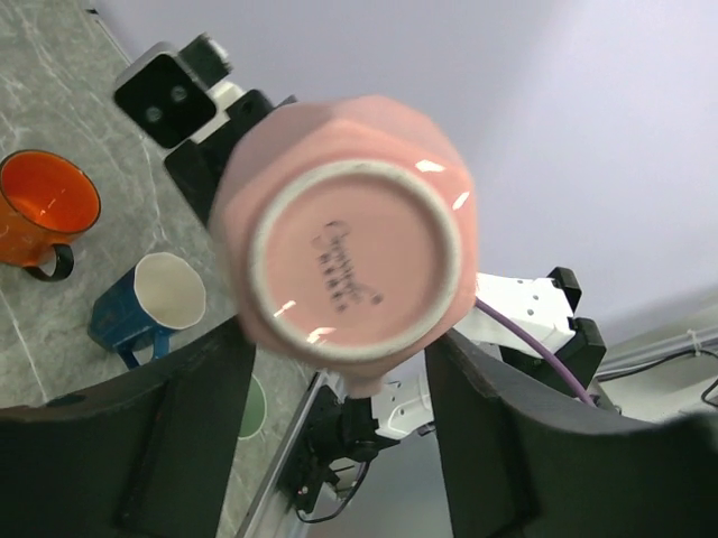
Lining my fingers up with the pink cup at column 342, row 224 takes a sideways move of 0.3 cm to the right.
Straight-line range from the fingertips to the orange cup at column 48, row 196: 44.5 cm.
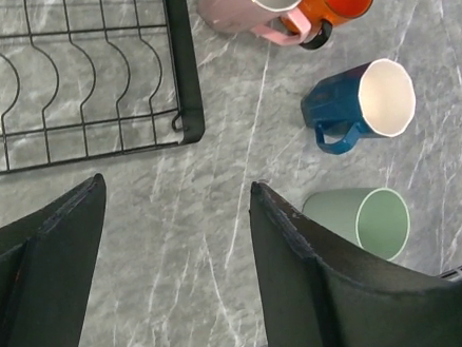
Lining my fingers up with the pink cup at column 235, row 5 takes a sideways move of 4.3 cm to the right.
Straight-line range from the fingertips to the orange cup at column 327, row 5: 37.0 cm.
